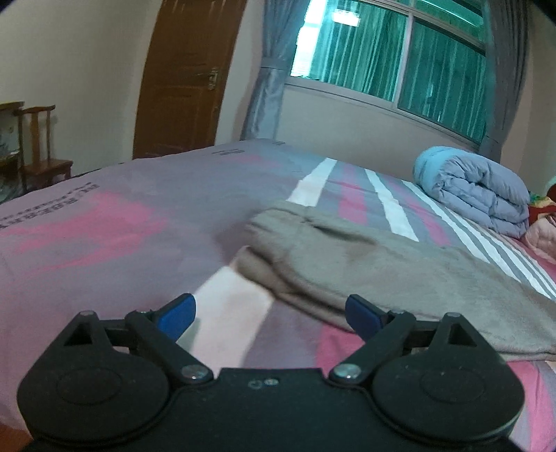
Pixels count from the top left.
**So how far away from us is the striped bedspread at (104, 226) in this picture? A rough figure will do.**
0.23 meters.

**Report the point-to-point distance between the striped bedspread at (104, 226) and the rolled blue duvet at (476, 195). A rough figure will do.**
1.13 meters.

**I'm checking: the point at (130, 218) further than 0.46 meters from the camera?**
No.

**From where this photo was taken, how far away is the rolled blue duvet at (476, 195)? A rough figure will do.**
0.77 meters.

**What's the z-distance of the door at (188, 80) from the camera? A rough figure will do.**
1.57 meters.

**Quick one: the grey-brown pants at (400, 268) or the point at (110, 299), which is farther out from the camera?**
The grey-brown pants at (400, 268).

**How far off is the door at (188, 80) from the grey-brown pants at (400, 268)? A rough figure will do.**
1.91 meters.

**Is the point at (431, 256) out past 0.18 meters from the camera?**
Yes.

